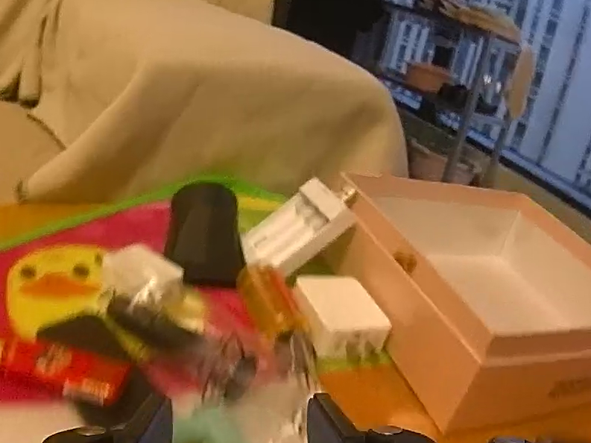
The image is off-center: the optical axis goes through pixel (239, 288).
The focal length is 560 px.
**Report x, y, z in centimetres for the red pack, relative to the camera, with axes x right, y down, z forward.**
(-8.5, 4.4, 24.5)

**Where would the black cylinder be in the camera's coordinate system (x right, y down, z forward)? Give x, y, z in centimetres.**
(-1.9, -2.2, 35.9)

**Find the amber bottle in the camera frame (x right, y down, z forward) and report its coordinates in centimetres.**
(2.2, 1.8, 31.3)

